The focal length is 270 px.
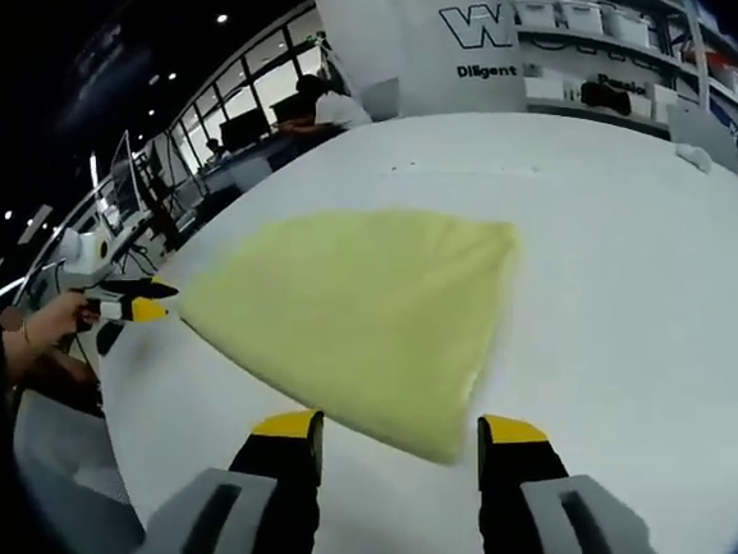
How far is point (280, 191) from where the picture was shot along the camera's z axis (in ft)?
1.818

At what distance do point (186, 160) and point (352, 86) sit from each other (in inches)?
203.24

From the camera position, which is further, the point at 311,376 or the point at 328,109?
the point at 328,109

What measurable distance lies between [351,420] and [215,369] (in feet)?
0.474

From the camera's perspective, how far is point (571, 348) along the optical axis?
12.6 cm

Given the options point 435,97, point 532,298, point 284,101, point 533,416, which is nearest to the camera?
point 533,416

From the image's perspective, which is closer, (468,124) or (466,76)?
(468,124)

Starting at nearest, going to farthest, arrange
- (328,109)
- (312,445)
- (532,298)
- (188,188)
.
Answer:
(312,445)
(532,298)
(328,109)
(188,188)

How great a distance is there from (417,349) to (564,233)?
0.590 feet

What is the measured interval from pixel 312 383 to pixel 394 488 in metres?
0.086

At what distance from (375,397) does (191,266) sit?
1.442ft

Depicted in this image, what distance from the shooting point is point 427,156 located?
449 millimetres

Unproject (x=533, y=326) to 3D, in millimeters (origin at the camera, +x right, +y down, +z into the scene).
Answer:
(105, 31, 147)

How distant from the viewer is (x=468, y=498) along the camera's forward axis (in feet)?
0.290

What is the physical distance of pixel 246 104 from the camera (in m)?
3.477

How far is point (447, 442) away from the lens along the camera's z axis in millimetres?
114

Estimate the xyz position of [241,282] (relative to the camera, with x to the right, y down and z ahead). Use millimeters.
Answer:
(-151, 4, 293)

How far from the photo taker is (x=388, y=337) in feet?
0.572

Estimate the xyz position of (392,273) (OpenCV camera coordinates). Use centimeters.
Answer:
(1.9, -0.3, 22.2)

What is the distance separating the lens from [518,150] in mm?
387

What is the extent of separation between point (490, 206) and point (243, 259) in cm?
31.5

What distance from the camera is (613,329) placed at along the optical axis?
0.396 ft

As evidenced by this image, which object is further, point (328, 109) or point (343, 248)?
point (328, 109)
